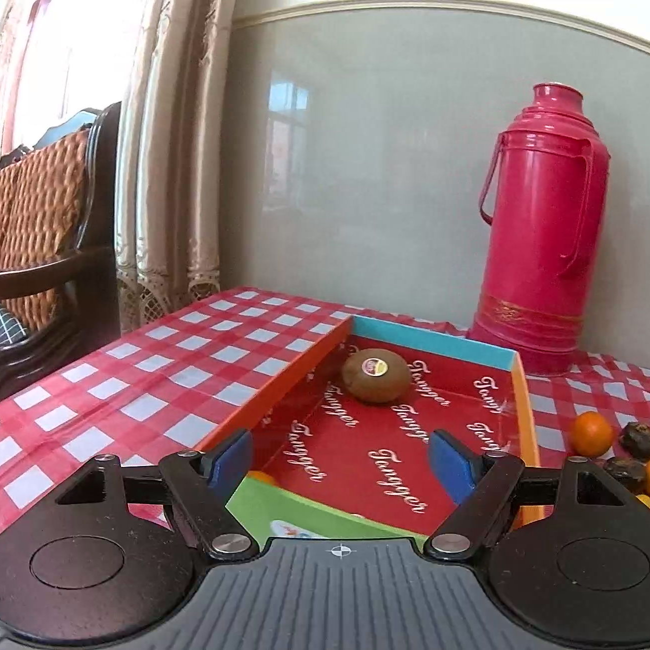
Operator: In the real world, how wide is the kiwi @ <376, 375>? I need it in inches. Reply in plain English.
Robot: The kiwi @ <376, 375> measures 2.3 inches across.
Operator: Depth estimate for the box @ <348, 466>, please. I need it in inches. Reply in plain English.
Robot: From the viewpoint of this photo, the box @ <348, 466> is 10.0 inches away.
